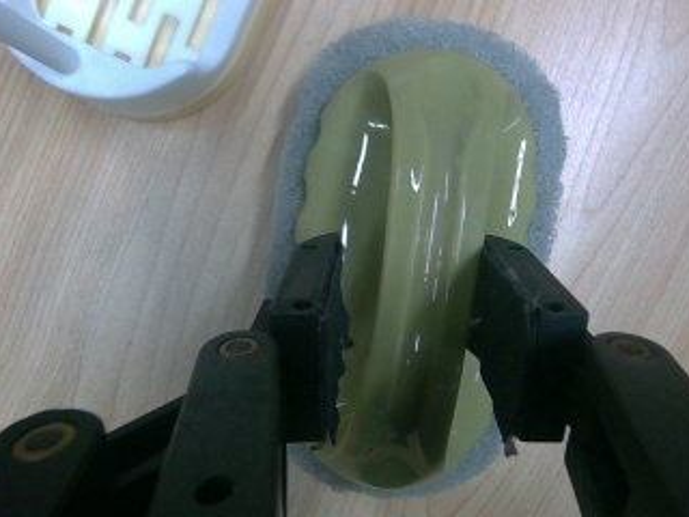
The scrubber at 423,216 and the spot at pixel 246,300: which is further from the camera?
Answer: The spot at pixel 246,300.
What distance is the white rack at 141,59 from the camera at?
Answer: ~13.7 centimetres.
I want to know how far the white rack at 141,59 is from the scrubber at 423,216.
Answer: ~10.0 centimetres.
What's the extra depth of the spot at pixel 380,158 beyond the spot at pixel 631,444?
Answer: ~4.6 centimetres.
